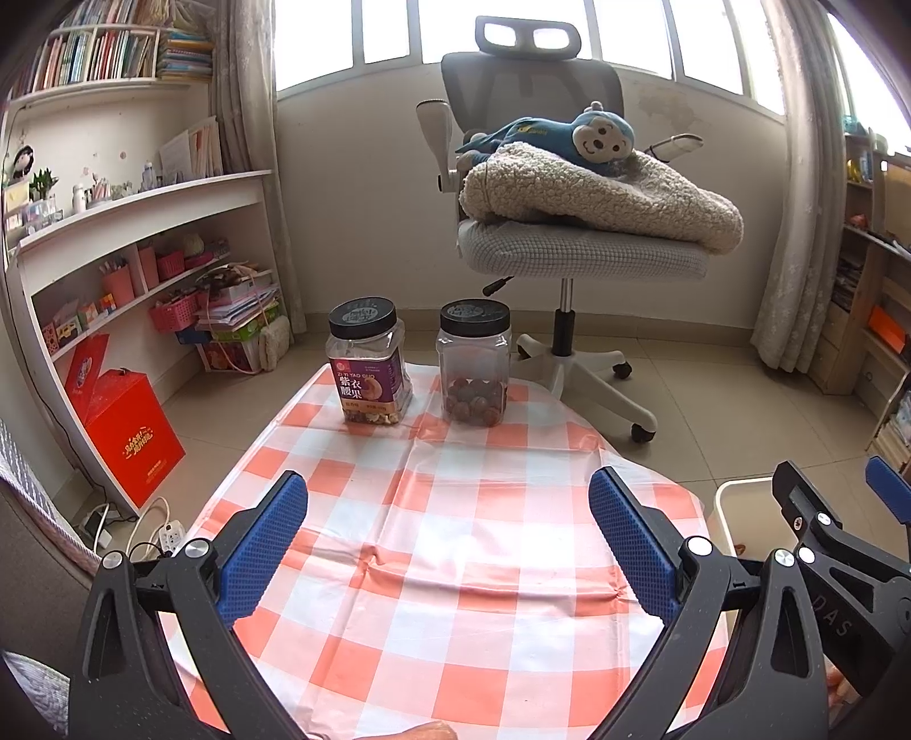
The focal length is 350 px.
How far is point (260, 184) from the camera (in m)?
1.05
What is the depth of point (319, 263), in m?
1.32
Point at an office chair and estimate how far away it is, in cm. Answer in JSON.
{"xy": [576, 251], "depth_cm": 46.2}
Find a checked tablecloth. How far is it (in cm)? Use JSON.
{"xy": [449, 513], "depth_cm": 37.3}
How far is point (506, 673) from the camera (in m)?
0.21
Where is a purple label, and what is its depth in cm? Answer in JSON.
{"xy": [369, 370], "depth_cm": 45.8}
